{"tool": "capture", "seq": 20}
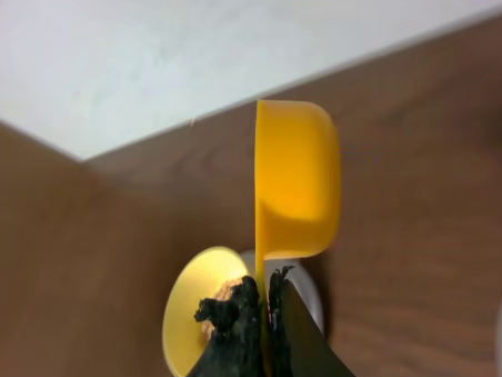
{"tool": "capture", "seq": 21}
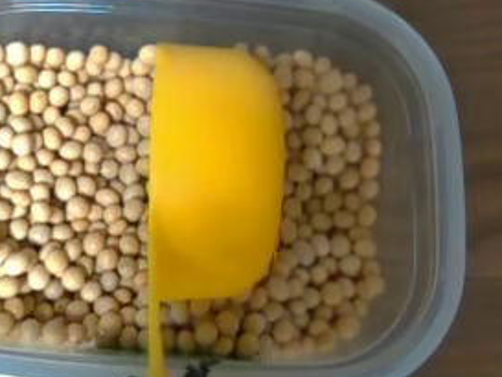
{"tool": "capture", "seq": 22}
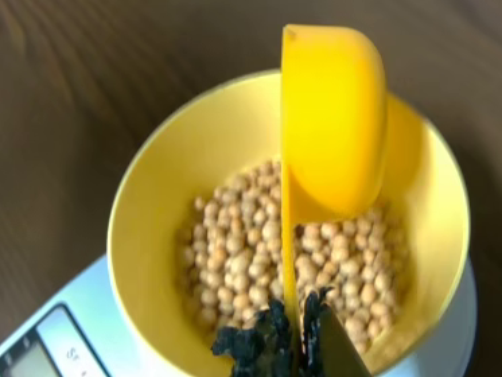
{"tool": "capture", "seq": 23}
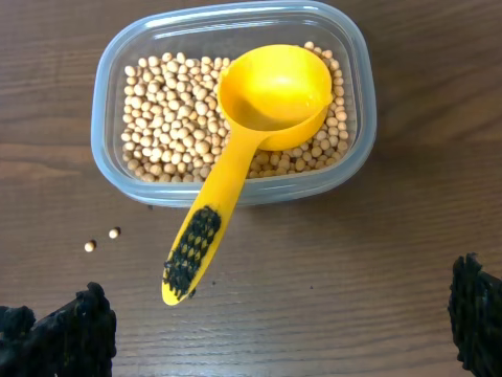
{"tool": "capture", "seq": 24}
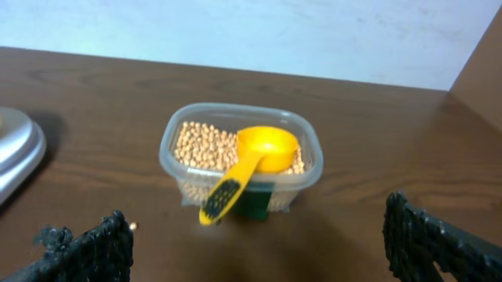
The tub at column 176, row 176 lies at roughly 220 mm from the camera.
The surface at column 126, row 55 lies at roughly 540 mm from the camera.
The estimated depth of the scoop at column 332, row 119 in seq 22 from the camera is 109 mm.
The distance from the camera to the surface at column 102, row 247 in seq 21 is 169 mm.
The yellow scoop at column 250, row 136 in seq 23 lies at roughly 183 mm from the camera.
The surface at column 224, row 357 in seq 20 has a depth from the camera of 65 mm.
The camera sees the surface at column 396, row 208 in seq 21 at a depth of 182 mm.
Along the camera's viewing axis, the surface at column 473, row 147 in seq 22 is 234 mm out.
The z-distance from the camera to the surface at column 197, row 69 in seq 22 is 302 mm.
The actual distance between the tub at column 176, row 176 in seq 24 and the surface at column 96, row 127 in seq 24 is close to 211 mm.
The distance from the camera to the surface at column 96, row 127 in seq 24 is 357 mm.
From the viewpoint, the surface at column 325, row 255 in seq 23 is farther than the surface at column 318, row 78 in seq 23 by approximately 36 mm.
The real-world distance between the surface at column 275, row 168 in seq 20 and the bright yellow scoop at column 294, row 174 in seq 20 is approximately 5 mm.
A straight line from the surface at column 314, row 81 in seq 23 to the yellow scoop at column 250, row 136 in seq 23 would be 56 mm long.
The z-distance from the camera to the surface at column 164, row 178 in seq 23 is 203 mm.
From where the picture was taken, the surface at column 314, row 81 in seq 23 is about 201 mm away.
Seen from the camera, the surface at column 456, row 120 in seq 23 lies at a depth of 244 mm.
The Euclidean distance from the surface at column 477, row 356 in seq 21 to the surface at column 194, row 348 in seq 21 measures 126 mm.
